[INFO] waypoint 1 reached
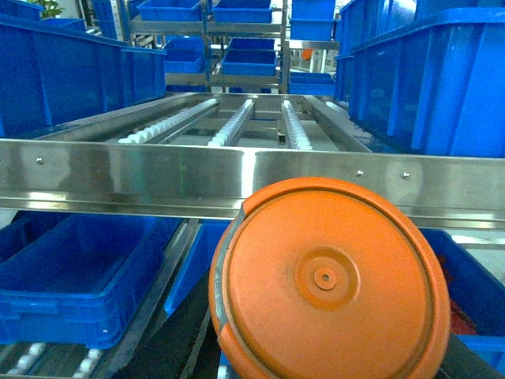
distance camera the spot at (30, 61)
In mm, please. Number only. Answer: 493
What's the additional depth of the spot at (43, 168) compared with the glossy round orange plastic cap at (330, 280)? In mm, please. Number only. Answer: 349
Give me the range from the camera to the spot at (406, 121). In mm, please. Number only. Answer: 454
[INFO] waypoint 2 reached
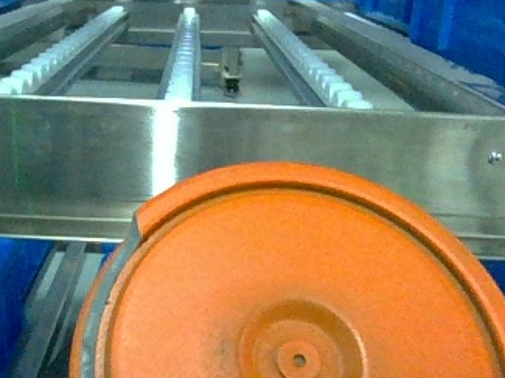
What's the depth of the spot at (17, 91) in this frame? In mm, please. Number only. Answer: 521
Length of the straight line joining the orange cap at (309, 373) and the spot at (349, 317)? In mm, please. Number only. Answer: 7
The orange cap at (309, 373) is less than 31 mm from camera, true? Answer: no
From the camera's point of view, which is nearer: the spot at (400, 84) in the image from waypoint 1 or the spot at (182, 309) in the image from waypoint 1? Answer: spot at (182, 309) in the image from waypoint 1
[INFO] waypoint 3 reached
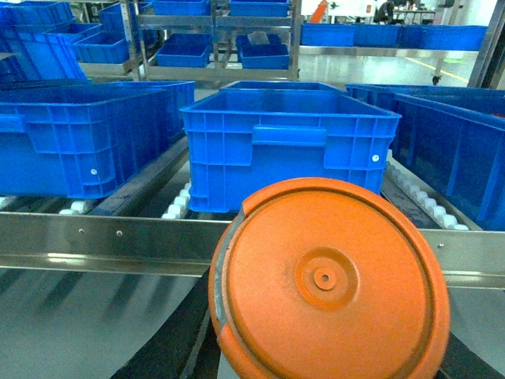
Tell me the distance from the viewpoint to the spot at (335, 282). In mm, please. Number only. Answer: 64
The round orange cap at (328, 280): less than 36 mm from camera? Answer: no
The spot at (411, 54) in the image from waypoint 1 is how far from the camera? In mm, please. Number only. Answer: 434
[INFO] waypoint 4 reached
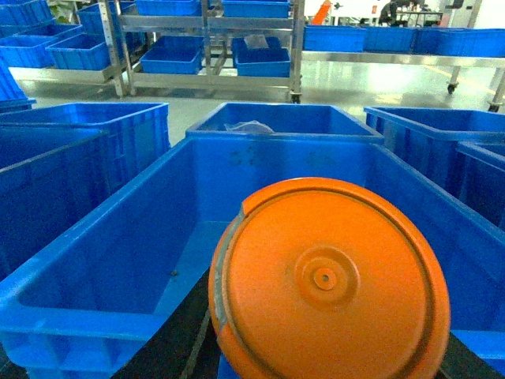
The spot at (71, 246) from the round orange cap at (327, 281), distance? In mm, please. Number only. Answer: 194
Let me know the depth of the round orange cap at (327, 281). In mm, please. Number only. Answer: 63
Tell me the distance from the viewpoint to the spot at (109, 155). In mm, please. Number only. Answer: 610
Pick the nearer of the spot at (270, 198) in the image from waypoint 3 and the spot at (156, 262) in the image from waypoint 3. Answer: spot at (270, 198) in the image from waypoint 3
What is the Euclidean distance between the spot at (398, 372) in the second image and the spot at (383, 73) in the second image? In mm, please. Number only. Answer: 663
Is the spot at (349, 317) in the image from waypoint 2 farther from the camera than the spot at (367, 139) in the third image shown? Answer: no
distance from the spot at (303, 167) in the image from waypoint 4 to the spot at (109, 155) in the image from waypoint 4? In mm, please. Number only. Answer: 372
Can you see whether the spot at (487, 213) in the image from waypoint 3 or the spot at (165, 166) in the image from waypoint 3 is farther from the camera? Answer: spot at (165, 166) in the image from waypoint 3
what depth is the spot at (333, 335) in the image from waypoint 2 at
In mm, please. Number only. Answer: 67
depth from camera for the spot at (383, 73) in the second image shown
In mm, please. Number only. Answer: 703
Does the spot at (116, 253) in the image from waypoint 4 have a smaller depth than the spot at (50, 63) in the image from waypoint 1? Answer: yes
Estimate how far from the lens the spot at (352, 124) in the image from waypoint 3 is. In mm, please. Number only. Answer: 444
